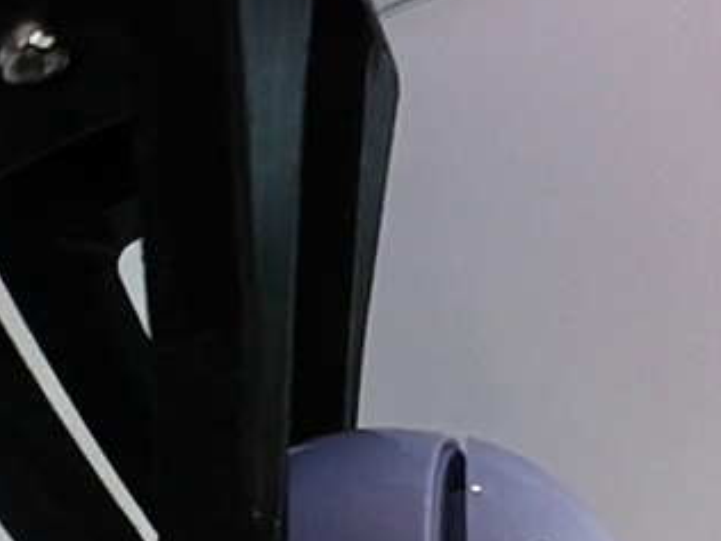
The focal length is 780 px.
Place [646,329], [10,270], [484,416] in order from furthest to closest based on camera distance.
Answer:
1. [484,416]
2. [646,329]
3. [10,270]

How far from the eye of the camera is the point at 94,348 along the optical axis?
0.106m

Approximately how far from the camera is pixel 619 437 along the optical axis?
1.721 feet

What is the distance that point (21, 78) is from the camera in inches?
2.60

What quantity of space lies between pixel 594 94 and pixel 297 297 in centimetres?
56.9

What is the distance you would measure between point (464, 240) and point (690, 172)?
189mm

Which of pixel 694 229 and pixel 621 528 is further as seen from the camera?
pixel 694 229

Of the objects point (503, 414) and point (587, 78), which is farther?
point (587, 78)

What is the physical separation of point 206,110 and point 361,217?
39 mm

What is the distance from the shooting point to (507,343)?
1.914 ft

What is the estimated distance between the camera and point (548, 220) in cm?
59.7

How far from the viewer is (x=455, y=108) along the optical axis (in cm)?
66.3

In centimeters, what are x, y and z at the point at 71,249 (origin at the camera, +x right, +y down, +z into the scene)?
(-4.2, -0.3, 10.8)

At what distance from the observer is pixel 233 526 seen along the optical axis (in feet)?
0.213

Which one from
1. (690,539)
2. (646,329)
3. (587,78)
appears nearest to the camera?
(690,539)

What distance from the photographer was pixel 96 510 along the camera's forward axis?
71mm

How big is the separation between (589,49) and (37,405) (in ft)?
2.048

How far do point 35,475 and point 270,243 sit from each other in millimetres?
33

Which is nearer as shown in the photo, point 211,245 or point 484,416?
point 211,245

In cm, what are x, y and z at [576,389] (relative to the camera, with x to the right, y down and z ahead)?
(15.7, 8.7, 55.0)

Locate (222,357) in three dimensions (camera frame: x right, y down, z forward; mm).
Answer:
(-12, 7, 65)

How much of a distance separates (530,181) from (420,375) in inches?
7.00

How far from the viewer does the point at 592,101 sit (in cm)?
60.7
